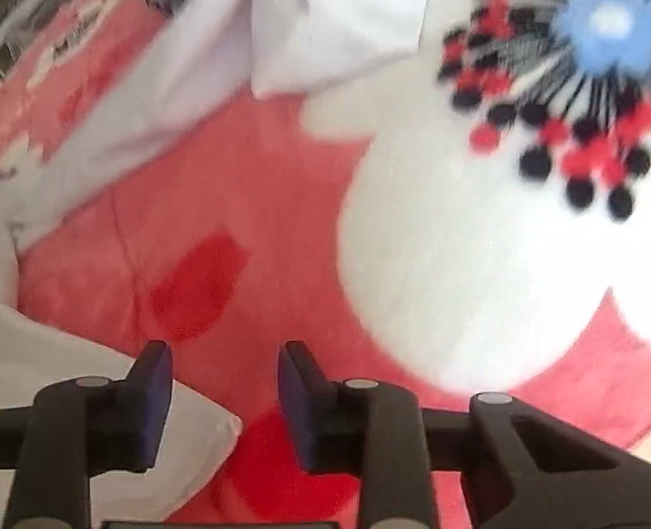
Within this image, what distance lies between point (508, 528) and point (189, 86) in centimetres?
30.8

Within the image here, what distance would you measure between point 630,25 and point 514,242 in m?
0.085

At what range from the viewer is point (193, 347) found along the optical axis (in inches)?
8.24

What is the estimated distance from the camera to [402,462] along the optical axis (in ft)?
0.259

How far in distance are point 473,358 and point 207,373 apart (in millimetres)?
86

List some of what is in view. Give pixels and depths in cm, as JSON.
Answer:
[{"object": "white garment", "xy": [291, 15], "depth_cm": 23.5}]

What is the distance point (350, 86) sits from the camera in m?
0.238

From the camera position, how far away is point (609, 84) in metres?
0.174

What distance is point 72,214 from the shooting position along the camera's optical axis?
1.236ft

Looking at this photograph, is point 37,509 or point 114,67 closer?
point 37,509

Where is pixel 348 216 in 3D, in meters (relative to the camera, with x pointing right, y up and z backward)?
(0.008, 0.016, -0.199)

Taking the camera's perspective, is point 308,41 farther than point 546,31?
Yes

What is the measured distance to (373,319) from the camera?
18.1 centimetres

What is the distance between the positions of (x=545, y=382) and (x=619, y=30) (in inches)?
4.51

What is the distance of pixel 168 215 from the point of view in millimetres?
282

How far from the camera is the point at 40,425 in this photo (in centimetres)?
8.0

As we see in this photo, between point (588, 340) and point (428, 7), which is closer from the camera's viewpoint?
point (588, 340)

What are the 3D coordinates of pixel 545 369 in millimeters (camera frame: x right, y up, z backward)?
(68, -32, -177)
